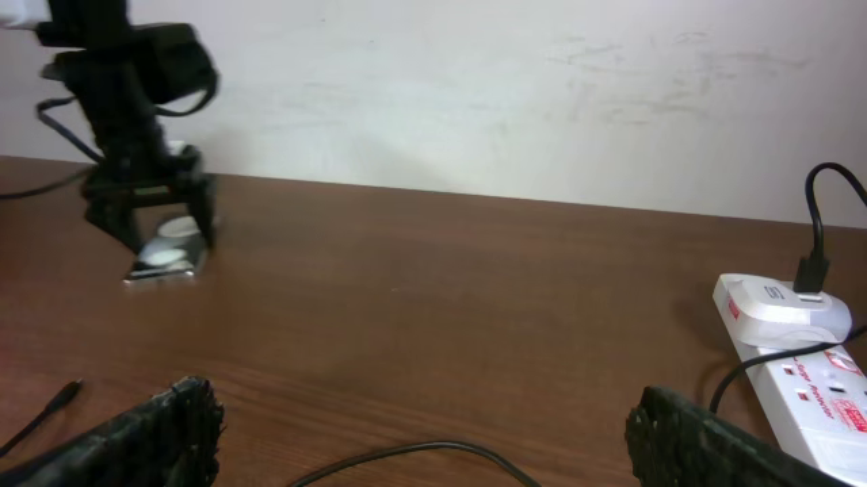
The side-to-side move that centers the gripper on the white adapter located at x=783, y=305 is twenty-five centimetres to the right.
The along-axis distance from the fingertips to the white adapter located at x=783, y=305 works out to nineteen centimetres.
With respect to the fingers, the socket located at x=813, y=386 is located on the right.
